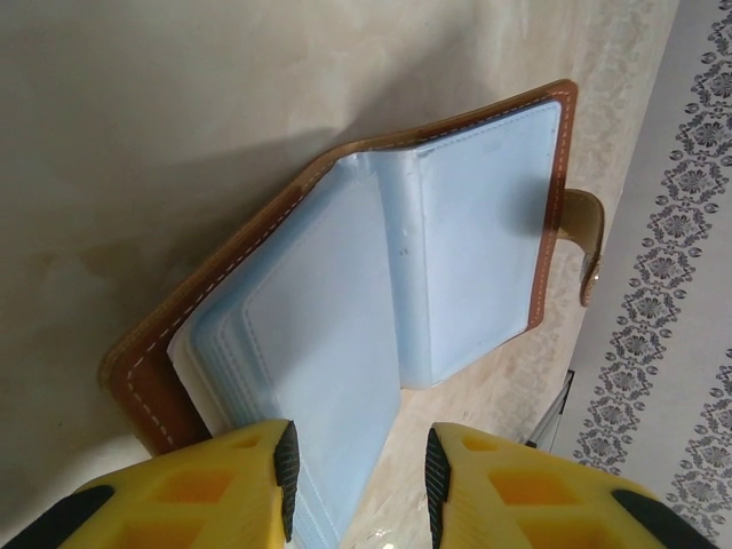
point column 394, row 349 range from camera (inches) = 6
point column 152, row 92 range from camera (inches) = 3
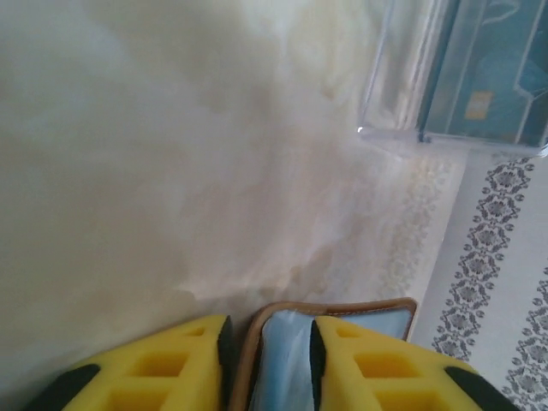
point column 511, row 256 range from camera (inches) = 25
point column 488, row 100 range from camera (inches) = 5
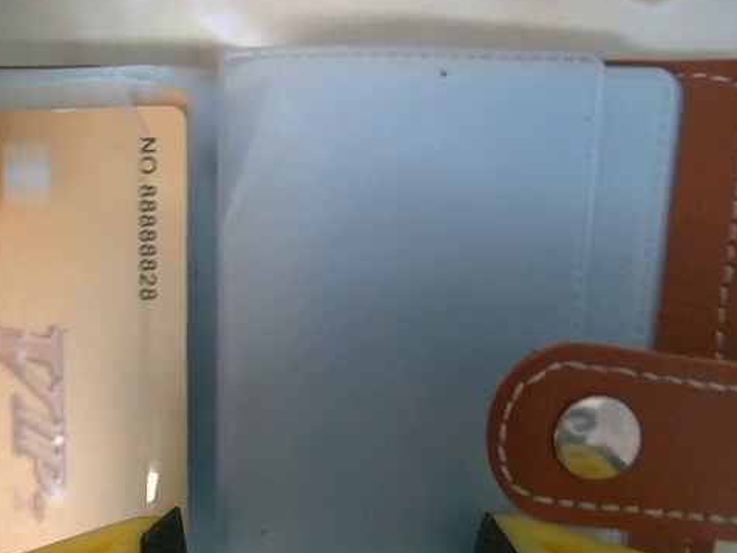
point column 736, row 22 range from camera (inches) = 4
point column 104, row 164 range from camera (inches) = 4
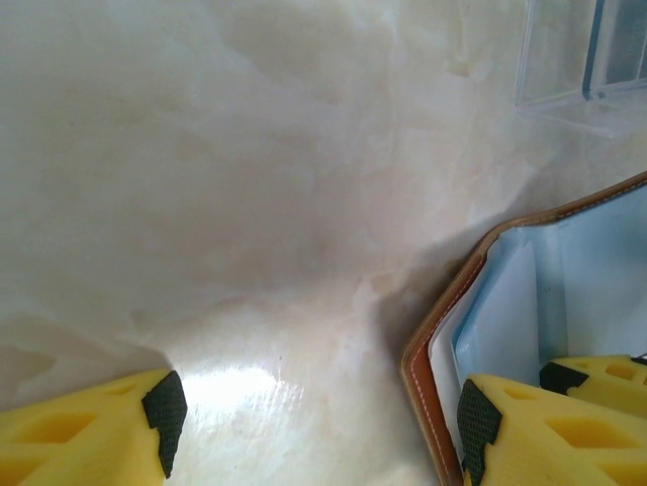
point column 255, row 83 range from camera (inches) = 4
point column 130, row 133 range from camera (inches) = 3
